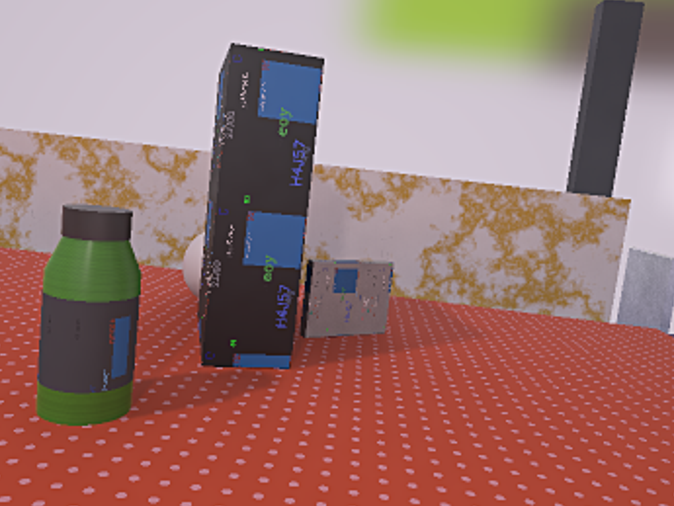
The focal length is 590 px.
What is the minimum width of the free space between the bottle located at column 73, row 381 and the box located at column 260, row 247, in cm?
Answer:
6.1
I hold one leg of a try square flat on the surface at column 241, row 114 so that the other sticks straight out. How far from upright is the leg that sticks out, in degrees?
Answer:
90
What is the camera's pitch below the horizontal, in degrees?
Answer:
7
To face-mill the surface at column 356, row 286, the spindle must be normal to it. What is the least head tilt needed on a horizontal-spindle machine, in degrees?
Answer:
0
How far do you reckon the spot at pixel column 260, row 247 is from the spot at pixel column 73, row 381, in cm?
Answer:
13.1
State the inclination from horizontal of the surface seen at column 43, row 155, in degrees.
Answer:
90
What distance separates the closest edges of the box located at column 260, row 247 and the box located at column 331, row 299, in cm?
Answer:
2.0
